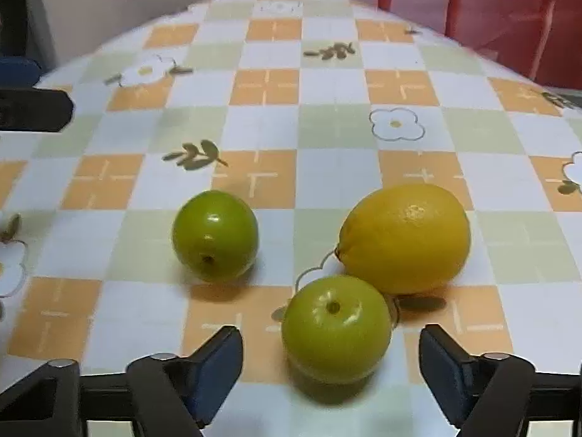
(1) To approach the lemon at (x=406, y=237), should a gripper at the image's centre head left or right in the picture? Return JSON.
Solution: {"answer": "right"}
(2) Which side border of the image, right or left, has less space between it and the lemon? Return JSON.
Solution: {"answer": "right"}
